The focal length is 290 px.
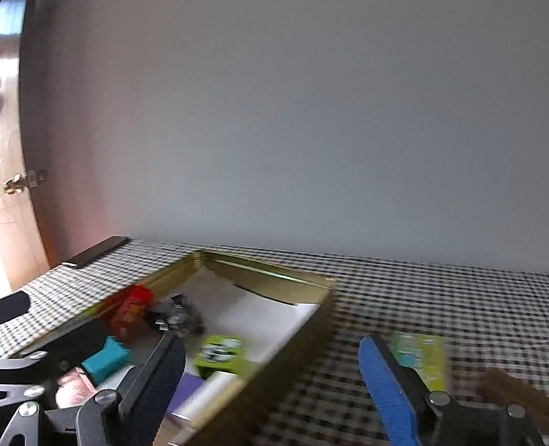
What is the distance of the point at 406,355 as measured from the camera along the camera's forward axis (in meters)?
0.187

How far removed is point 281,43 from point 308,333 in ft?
1.284

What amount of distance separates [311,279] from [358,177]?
19.5 centimetres

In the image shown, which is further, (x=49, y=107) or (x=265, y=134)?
(x=49, y=107)

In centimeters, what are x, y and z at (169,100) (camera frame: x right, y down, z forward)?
(-19.3, -23.4, 48.7)

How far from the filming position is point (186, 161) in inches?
20.08

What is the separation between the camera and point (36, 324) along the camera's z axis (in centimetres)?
28.4

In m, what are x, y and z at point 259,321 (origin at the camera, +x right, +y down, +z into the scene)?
(-0.014, 0.095, 0.272)

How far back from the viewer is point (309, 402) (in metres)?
0.182

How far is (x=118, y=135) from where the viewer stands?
56.2 cm

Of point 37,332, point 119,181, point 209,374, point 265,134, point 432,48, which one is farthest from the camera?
point 119,181

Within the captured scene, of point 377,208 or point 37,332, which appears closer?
point 37,332

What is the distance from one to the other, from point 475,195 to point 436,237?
0.089m

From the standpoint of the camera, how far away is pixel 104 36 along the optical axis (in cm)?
50.4

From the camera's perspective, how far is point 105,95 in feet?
1.798

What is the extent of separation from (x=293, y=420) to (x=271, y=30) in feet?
1.575

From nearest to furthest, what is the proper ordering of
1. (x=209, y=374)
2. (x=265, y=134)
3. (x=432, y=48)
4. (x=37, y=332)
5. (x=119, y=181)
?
(x=209, y=374) < (x=37, y=332) < (x=432, y=48) < (x=265, y=134) < (x=119, y=181)

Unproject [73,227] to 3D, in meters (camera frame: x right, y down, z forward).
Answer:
(-0.599, -0.005, 0.729)

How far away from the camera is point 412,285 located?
330mm

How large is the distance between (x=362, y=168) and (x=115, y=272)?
1.398 feet

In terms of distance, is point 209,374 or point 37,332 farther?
point 37,332

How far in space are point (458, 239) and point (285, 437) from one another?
0.359 m

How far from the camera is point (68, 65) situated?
577 millimetres
